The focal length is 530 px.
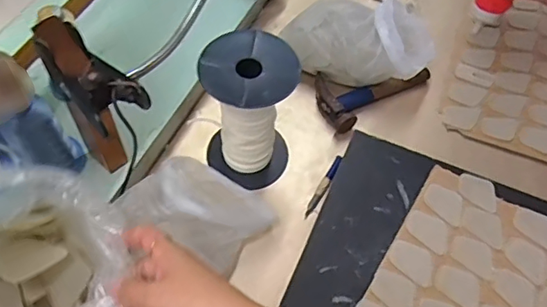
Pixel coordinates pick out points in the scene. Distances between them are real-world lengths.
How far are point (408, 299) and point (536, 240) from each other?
0.534 ft

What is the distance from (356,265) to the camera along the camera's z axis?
1.813 feet

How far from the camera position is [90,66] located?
45.6 centimetres

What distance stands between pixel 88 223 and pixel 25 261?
0.189 ft

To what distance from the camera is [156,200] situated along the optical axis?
1.775 feet

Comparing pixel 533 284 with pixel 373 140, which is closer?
pixel 533 284

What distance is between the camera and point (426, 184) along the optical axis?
59.9 cm

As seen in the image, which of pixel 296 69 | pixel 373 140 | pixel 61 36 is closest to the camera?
pixel 61 36

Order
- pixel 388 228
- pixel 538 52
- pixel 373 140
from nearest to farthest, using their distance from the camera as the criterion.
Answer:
pixel 388 228
pixel 373 140
pixel 538 52

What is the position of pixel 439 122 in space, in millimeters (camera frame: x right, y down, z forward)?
(215, -41, 681)

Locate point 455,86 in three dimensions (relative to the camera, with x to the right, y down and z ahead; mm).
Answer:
(244, -89, 704)

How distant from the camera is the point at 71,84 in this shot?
0.454 meters

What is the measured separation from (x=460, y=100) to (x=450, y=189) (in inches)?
5.92

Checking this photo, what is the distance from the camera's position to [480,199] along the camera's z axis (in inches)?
23.27

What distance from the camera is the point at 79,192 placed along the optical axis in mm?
395

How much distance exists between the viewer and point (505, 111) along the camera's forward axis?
2.231 ft

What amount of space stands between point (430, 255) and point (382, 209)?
70mm

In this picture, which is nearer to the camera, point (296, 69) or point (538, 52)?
point (296, 69)

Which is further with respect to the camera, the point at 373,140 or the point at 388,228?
the point at 373,140

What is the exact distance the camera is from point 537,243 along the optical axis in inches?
22.40

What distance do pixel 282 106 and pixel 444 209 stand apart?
0.236 m

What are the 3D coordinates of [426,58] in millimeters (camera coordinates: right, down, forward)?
(204, -127, 704)

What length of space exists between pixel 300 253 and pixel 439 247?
0.149m
